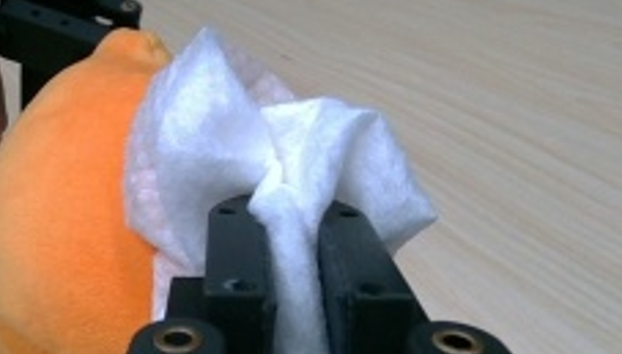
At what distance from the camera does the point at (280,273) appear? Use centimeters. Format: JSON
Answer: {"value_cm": 8.9}
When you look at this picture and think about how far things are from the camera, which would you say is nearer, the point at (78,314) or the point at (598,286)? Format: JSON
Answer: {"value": "point at (78,314)"}
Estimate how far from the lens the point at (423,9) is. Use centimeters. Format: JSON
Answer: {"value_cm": 46.3}
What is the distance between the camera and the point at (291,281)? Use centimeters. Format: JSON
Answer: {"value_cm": 8.9}
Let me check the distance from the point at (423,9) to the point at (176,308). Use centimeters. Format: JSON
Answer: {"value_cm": 42.2}
